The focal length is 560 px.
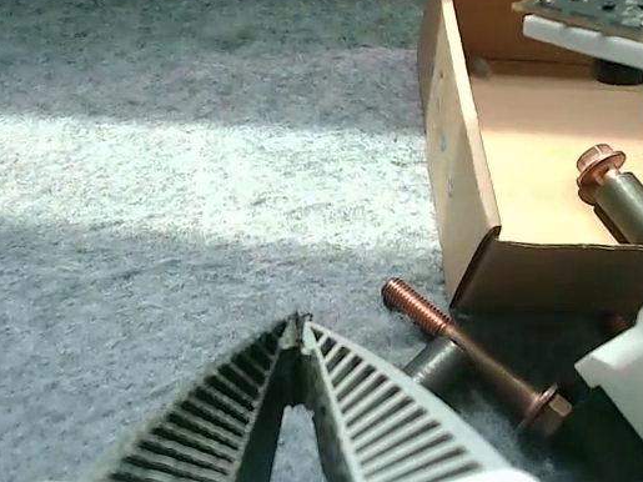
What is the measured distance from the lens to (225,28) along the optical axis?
30.8 cm

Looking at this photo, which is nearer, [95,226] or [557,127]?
[95,226]

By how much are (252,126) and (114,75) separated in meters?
0.078

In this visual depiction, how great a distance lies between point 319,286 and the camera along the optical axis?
0.216 m

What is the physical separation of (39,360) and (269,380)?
0.404ft

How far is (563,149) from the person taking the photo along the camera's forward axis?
260mm

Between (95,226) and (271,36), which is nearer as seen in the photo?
(95,226)

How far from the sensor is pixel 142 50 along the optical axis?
294 millimetres

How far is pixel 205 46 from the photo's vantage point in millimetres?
298

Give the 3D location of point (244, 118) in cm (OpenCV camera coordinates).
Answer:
(-3.7, -5.8, 26.8)

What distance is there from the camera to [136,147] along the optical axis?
25.5 cm

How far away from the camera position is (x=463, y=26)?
0.921 feet

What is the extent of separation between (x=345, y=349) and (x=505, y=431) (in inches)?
3.83

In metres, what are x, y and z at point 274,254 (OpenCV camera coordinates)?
(-0.019, 0.005, 0.224)

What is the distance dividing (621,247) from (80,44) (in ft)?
0.885

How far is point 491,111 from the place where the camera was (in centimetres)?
27.3

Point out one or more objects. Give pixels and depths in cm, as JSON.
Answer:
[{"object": "sleeve", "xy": [438, 365], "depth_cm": 18.2}, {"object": "bolt", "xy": [472, 354], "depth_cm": 19.1}]

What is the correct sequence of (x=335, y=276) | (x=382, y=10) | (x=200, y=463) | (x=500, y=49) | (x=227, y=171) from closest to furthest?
(x=200, y=463) < (x=335, y=276) < (x=227, y=171) < (x=500, y=49) < (x=382, y=10)
